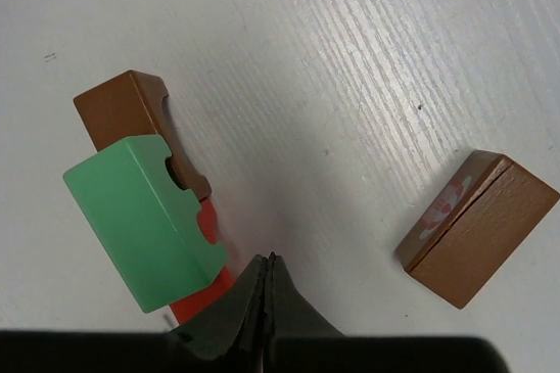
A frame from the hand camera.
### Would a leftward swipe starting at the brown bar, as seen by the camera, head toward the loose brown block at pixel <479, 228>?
No.

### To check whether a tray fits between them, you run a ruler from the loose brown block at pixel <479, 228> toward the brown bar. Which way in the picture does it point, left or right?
Left.

